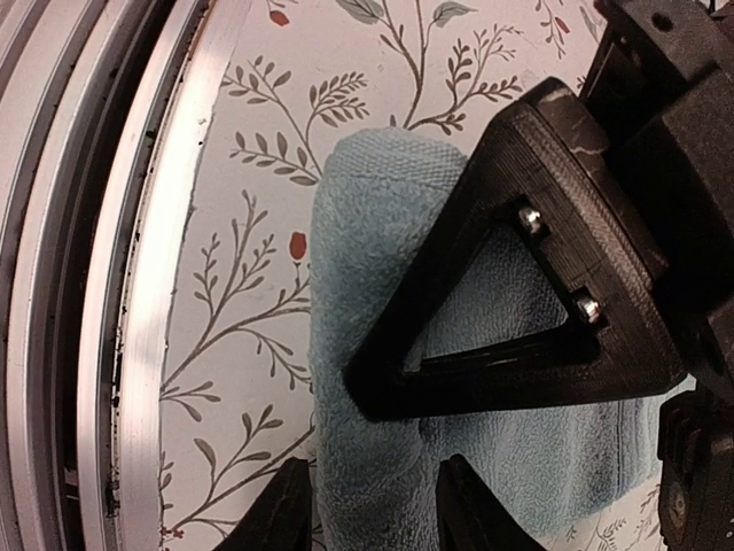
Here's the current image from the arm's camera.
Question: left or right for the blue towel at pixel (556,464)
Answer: I'd say right.

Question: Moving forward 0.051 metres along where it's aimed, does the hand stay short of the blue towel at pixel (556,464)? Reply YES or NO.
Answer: NO

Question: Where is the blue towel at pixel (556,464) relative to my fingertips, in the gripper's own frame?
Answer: It's 0.074 metres right, 0.038 metres down and 0.024 metres forward in the gripper's frame.

